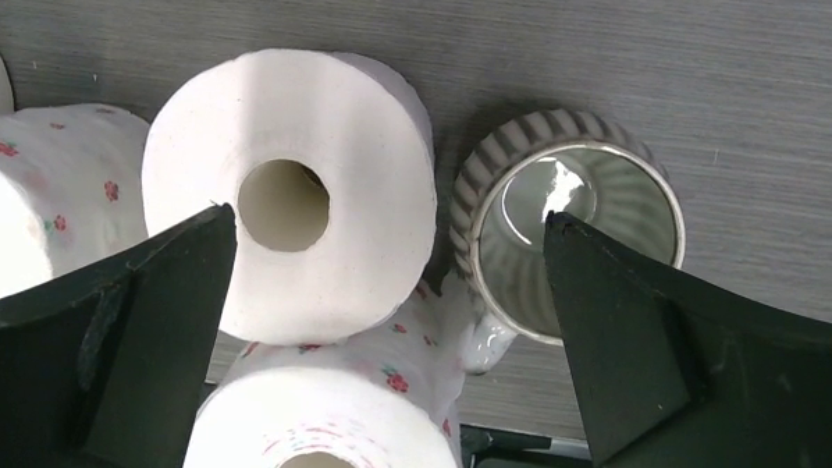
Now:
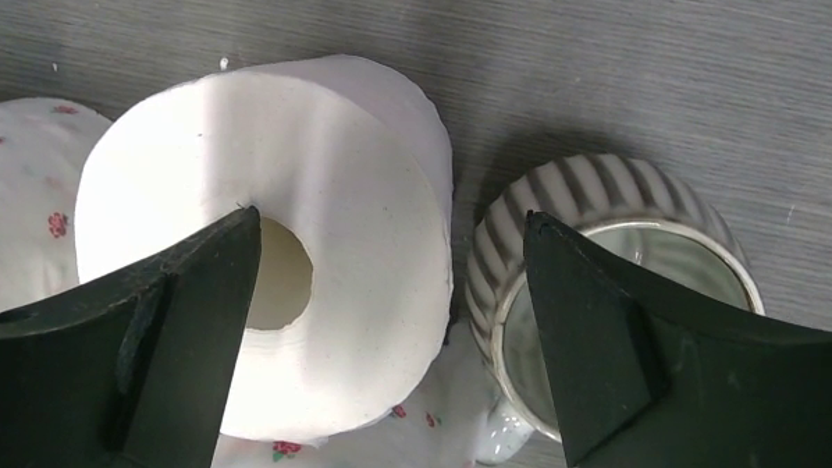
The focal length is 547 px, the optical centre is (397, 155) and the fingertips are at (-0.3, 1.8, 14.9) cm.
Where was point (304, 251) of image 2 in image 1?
[321, 184]
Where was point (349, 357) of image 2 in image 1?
[361, 264]
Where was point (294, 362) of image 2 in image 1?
[317, 274]
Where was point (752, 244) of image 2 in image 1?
[688, 185]
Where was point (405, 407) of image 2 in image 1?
[405, 326]
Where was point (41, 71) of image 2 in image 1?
[82, 82]
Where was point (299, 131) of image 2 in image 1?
[313, 88]
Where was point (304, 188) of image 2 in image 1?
[319, 134]
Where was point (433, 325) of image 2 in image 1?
[425, 235]
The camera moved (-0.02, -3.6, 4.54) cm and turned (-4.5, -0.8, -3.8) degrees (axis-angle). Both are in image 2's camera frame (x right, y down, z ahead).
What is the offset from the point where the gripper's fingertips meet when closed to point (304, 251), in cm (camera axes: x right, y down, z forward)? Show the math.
Same point in image 1: (321, 184)
Lens distortion: small
With the camera's turn undone = (321, 184) rotated by (4.5, 0.8, 3.8) degrees = (328, 136)
Parallax in y = 136 - 251 = -115 px
Pixels from centre = 136 - 155 = -19 px
Depth = (focal length * move down - pixels from centre * move ahead) / parallax = (547 * (-3.6) - (-19) * 4.54) / (-115) = (-1969.2 - (-86.26)) / (-115) = -1882.94 / (-115) = 16.4 cm
Right of the camera = (x - centre x) * depth / focal length = (304 - 397) * 16.4 / 547 = -2.8 cm
Down from the camera = (y - centre y) * depth / focal length = (251 - 155) * 16.4 / 547 = 2.9 cm
From the fingertips = (right, down, depth) - fingertips = (-2.8, 2.9, 16.4) - (-0.3, 1.8, 14.9) = (-2.5, 1.1, 1.5) cm
If I closed now, would that point be between the fingertips? maybe
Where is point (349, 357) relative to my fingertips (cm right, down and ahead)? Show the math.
Same point in image 1: (361, 264)
Lens distortion: small
With the camera's turn undone = (361, 264) rotated by (4.5, 0.8, 3.8) degrees = (363, 218)
Parallax in y = 218 - 357 = -139 px
Pixels from centre = 218 - 155 = 63 px
Depth = (focal length * move down - pixels from centre * move ahead) / parallax = (547 * (-3.6) - 63 * 4.54) / (-139) = (-1969.2 - 286.02) / (-139) = -2255.22 / (-139) = 16.2 cm
Right of the camera = (x - centre x) * depth / focal length = (349 - 397) * 16.2 / 547 = -1.4 cm
Down from the camera = (y - centre y) * depth / focal length = (357 - 155) * 16.2 / 547 = 6.0 cm
From the fingertips = (right, down, depth) - fingertips = (-1.4, 6.0, 16.2) - (-0.3, 1.8, 14.9) = (-1.1, 4.2, 1.3) cm
If I closed now, would that point be between the fingertips? no
